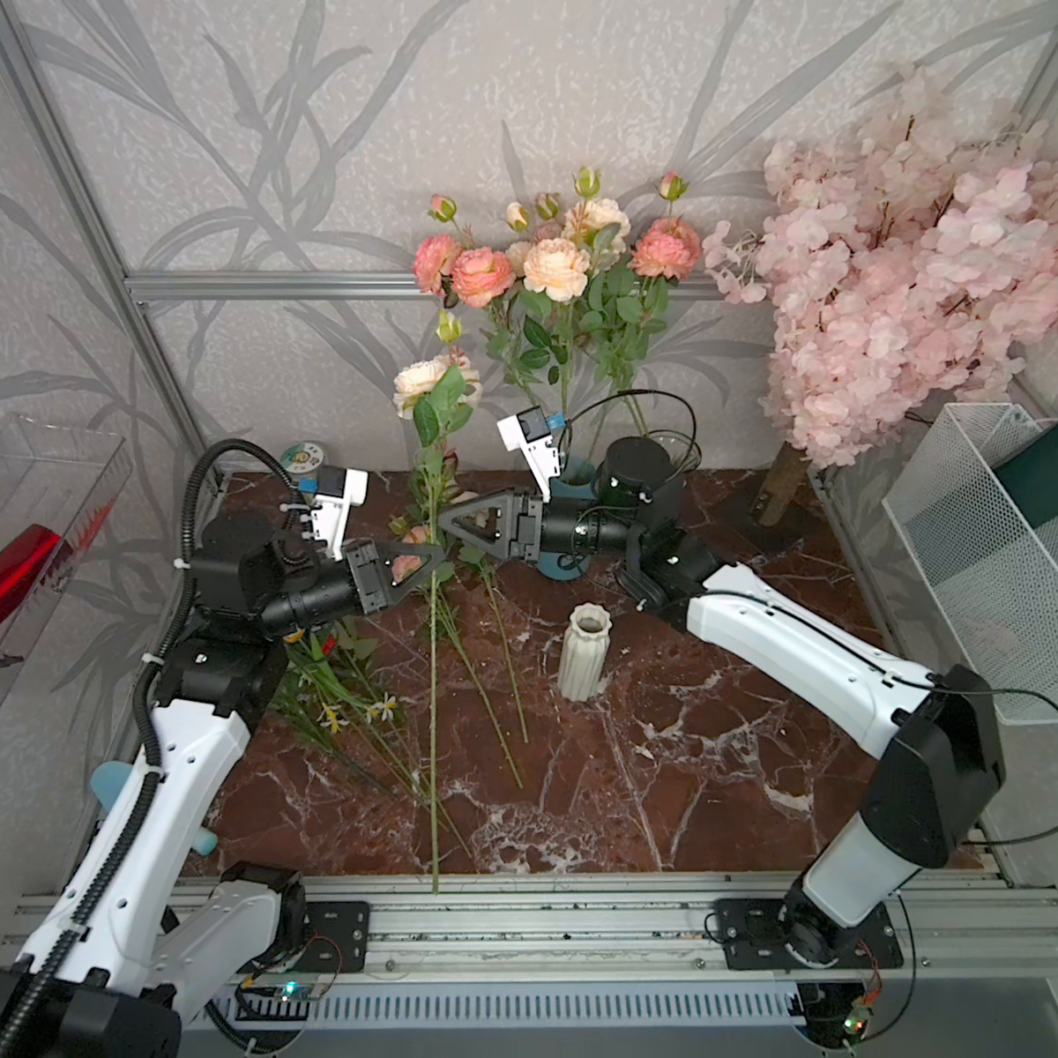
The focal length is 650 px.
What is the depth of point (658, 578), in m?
0.576
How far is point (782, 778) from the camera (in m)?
0.874
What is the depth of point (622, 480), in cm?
56.1
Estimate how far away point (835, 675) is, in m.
0.484
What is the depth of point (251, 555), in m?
0.519
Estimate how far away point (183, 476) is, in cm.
119.1
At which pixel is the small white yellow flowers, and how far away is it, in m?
(327, 719), 0.853 m
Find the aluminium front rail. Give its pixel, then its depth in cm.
(540, 936), 76.5 cm
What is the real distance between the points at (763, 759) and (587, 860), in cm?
28.3
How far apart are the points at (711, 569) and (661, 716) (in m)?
0.426
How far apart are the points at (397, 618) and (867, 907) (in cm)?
69.3
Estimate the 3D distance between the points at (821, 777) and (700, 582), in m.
0.494
